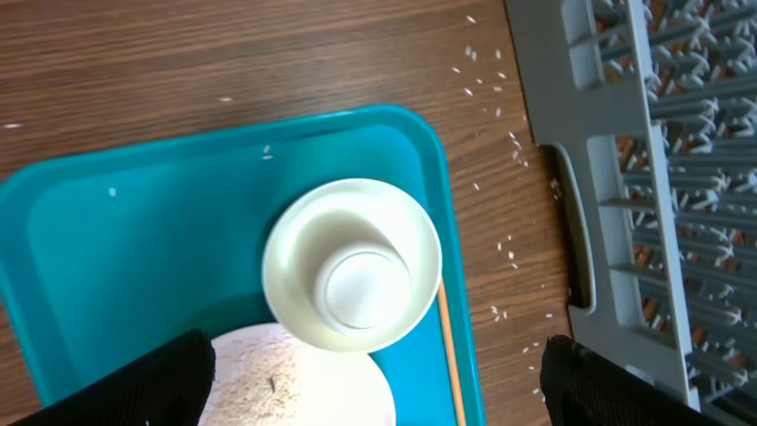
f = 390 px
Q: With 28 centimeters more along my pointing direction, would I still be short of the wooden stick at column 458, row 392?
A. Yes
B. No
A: B
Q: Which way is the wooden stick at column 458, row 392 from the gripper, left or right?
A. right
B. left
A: A
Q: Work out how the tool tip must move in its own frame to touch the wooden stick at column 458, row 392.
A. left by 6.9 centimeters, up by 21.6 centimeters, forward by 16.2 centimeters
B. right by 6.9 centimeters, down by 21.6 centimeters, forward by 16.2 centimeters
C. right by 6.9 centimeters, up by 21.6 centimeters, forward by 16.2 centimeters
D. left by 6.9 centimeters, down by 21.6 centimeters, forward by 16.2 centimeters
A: B
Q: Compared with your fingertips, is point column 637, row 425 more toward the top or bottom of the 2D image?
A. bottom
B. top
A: A
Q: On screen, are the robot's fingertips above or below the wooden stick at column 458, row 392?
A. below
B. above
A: B
